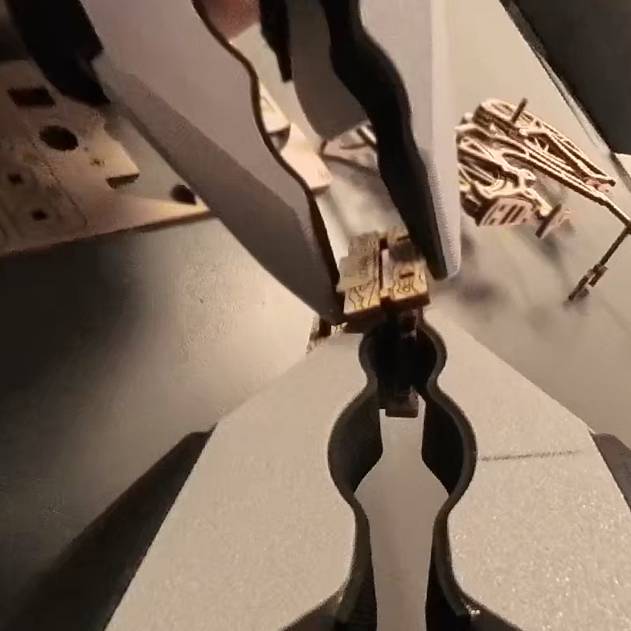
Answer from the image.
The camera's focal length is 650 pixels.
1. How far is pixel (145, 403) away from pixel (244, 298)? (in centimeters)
approximately 4.7cm
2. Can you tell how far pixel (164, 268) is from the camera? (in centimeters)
approximately 18.9cm
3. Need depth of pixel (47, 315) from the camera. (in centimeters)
approximately 16.4cm
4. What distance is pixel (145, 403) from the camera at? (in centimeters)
approximately 16.3cm
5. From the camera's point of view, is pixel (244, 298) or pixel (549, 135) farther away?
pixel (549, 135)
